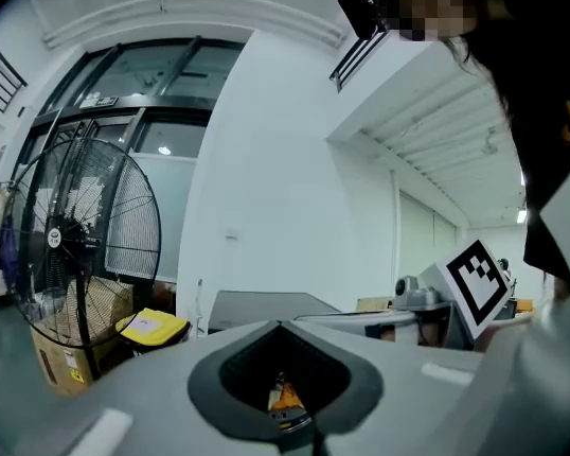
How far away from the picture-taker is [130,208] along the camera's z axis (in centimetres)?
118.0

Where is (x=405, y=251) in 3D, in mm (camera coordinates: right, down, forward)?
(1793, 321, 2058)

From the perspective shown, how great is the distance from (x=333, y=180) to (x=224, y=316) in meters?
1.492

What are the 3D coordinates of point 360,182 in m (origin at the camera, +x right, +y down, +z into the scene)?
(0.848, -0.515, 1.697)

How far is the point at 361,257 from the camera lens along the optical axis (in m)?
1.569

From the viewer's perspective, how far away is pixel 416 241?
2226 mm

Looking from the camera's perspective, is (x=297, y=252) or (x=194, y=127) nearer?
(x=297, y=252)

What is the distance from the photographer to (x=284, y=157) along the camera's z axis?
1.405 metres

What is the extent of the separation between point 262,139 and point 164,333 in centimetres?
165.7

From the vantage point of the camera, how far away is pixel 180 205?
4.455 ft

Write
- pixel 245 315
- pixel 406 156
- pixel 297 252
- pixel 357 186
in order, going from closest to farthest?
pixel 245 315, pixel 297 252, pixel 357 186, pixel 406 156

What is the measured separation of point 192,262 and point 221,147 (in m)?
0.953

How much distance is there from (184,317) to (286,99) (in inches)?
89.64

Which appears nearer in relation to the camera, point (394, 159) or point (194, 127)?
point (194, 127)

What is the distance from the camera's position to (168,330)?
2.406 ft

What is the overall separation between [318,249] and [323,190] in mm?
566

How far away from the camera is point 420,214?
2.371 m

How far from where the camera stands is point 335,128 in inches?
57.15

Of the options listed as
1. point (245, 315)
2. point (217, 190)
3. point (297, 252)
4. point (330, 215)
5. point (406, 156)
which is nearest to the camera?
point (245, 315)

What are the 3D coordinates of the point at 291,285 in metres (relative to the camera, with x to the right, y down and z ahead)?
(0.060, 0.480, 1.271)

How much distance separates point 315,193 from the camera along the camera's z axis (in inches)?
57.52

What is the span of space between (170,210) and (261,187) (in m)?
0.907
